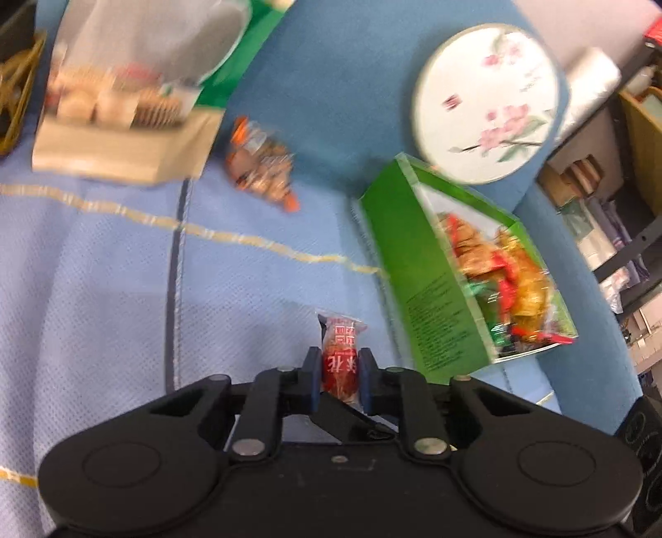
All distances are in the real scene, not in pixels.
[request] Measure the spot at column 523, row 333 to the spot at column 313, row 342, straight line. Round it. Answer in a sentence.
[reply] The actual distance between the spot at column 523, row 333 and the spot at column 313, row 342 is close to 22 cm.
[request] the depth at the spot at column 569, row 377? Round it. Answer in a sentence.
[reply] Measured from the camera, the spot at column 569, row 377 is 33 cm away.
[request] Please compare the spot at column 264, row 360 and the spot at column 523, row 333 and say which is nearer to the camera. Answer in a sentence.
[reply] Depth-wise, of the spot at column 264, row 360 and the spot at column 523, row 333, the nearer is the spot at column 264, row 360.
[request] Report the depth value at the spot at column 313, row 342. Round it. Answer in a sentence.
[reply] From where the picture was taken, the spot at column 313, row 342 is about 19 cm away.
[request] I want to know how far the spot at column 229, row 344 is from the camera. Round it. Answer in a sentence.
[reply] From the look of it, the spot at column 229, row 344 is 16 cm from the camera.
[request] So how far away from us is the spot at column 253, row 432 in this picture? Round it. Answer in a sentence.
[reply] The z-distance from the camera to the spot at column 253, row 432 is 7 cm.
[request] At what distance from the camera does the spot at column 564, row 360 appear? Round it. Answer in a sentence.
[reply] The spot at column 564, row 360 is at a depth of 34 cm.
